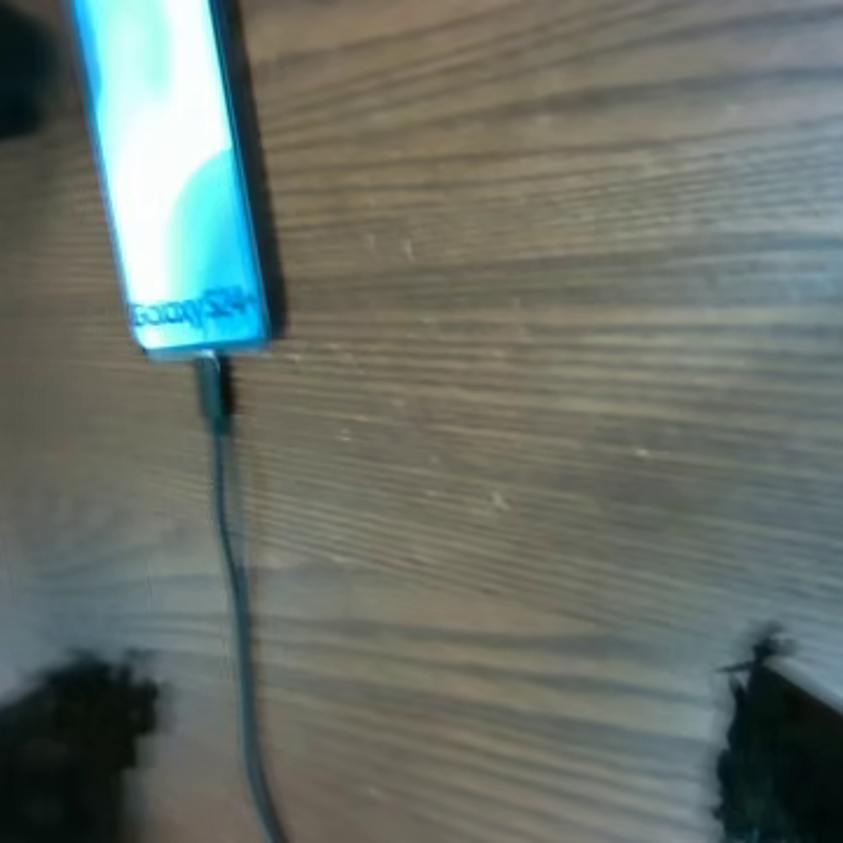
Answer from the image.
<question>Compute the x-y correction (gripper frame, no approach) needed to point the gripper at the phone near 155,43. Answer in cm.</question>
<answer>Left 8.7 cm and up 8.0 cm</answer>
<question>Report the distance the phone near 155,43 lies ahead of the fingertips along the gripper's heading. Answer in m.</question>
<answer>0.183 m</answer>
